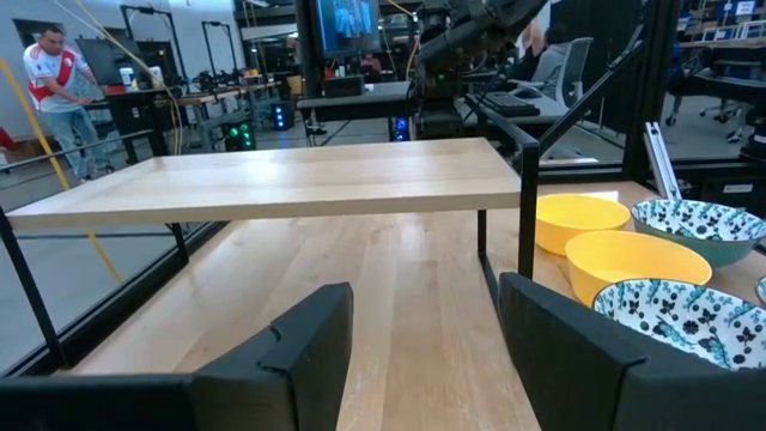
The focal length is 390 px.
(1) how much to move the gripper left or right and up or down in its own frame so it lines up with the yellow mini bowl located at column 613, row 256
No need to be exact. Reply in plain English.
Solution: To center the yellow mini bowl located at column 613, row 256 on the tool axis, the gripper moves 240 mm to the right and 128 mm down.
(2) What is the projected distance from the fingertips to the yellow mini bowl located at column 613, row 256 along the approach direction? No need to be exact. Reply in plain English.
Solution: Projected onto the approach axis, the distance from the fingertips to the yellow mini bowl located at column 613, row 256 comes to 291 mm.
